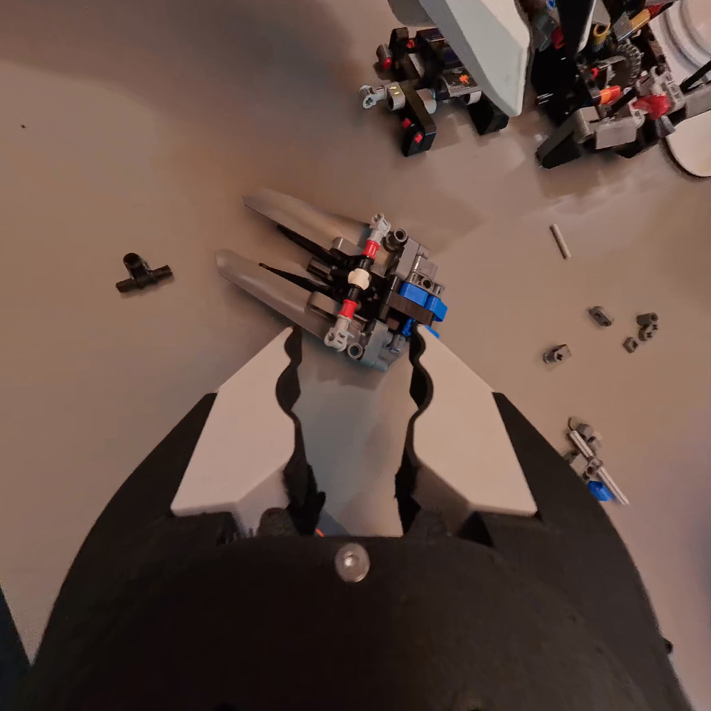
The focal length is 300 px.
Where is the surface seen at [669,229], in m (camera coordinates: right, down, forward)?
(0.231, -0.093, 0.219)

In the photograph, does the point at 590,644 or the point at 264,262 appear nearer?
the point at 590,644

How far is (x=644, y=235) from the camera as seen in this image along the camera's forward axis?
0.702 feet

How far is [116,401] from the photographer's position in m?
0.14

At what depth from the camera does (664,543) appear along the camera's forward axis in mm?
191

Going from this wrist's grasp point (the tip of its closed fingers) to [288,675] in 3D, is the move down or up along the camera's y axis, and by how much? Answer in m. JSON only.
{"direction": "down", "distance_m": 0.056}

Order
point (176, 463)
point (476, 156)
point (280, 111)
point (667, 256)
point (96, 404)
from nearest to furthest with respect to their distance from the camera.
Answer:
point (176, 463) < point (96, 404) < point (280, 111) < point (476, 156) < point (667, 256)

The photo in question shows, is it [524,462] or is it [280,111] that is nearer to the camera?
[524,462]

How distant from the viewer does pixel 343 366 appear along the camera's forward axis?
16.1cm

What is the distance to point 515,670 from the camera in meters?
0.04

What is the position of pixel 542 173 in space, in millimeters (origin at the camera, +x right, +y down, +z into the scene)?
(126, -123, 201)

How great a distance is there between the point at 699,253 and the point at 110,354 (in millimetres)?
388

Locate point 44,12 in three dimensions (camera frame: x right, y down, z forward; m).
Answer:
(-0.154, -0.170, 0.147)

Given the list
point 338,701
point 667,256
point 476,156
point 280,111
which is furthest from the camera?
point 667,256

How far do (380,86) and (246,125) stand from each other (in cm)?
7.9

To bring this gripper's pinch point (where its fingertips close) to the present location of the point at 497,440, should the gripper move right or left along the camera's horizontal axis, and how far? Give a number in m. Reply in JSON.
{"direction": "right", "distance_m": 0.036}

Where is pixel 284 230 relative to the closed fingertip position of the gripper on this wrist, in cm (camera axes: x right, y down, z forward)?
(-3.8, -5.1, 0.5)

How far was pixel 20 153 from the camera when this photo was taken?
14.0 cm

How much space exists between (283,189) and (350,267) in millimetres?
63

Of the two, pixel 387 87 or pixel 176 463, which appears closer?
pixel 176 463

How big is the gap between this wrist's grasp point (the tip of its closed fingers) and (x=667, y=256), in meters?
0.24

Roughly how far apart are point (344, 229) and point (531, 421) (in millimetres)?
156

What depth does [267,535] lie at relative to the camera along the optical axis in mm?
56

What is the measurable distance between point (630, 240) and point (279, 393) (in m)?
0.26

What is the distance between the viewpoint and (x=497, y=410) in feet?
0.28

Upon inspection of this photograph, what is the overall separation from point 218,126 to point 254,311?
0.10 m

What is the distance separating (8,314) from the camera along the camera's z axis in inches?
5.21
